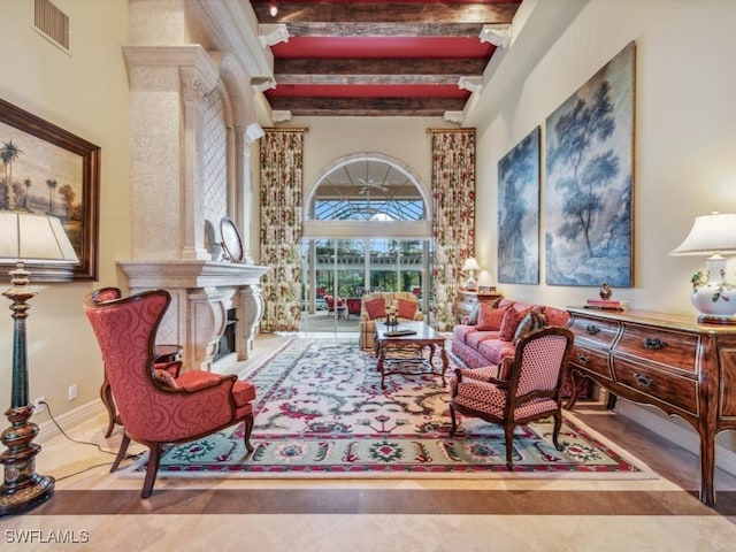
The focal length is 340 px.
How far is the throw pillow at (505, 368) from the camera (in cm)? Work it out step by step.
Edge pixels: (507, 356), (501, 380)
Physical size: about 18.9 cm
Size in the image = sqrt((507 - 501)^2 + (380 - 356)^2) = 25 px
Distance from the camera = focal length * physical size / size in the image = 340 * 18.9 / 25 = 257.0 cm
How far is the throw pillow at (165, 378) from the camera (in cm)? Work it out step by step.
Edge pixels: (153, 370), (177, 387)
Physical size: about 18.7 cm
Size in the image = sqrt((177 - 153)^2 + (387 - 370)^2) = 29 px
Distance from the camera = focal length * physical size / size in the image = 340 * 18.7 / 29 = 219.2 cm
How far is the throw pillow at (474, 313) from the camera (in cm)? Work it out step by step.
Edge pixels: (475, 303), (473, 325)
Physical size: about 36.5 cm
Size in the image = sqrt((475 - 473)^2 + (325 - 303)^2) = 22 px
Distance from the camera = focal length * physical size / size in the image = 340 * 36.5 / 22 = 564.1 cm
